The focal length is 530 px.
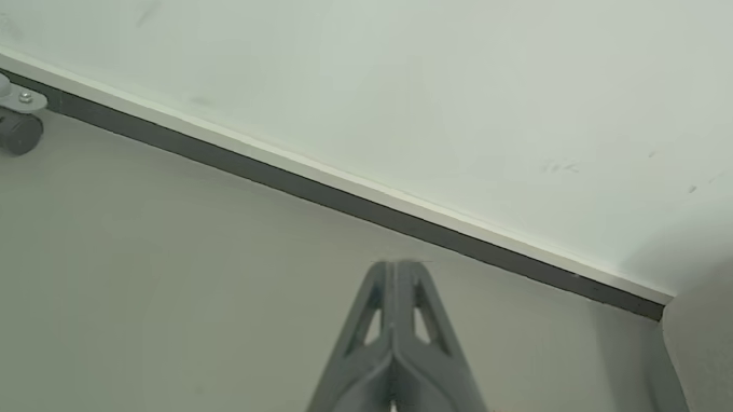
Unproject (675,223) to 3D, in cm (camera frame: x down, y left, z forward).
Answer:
(2.6, -46.6, 77.0)

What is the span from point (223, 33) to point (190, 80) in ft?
0.274

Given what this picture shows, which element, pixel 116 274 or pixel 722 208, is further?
pixel 722 208

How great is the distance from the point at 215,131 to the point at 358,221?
0.243 metres

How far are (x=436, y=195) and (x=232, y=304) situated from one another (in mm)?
332

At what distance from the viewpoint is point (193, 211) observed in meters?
0.717

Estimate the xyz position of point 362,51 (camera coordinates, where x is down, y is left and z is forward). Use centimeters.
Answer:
(-18.7, 0.4, 66.3)

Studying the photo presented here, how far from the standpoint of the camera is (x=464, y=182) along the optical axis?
0.766 meters

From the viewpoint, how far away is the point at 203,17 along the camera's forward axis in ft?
2.157

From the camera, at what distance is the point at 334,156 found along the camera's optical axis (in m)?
0.762

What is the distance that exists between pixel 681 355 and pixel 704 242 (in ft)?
0.717

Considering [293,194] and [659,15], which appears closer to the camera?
[659,15]

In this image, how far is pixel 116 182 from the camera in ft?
2.323

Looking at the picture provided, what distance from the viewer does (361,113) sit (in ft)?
2.346

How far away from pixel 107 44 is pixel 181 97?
0.105 meters

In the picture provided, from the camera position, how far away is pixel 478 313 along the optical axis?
76.4cm

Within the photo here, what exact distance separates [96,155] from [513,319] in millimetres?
635

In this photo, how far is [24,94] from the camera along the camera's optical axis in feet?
2.193

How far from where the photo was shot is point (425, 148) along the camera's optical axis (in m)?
0.736

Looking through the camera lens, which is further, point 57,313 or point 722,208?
point 722,208

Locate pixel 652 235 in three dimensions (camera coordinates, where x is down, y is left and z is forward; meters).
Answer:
(0.045, -0.441, 0.787)
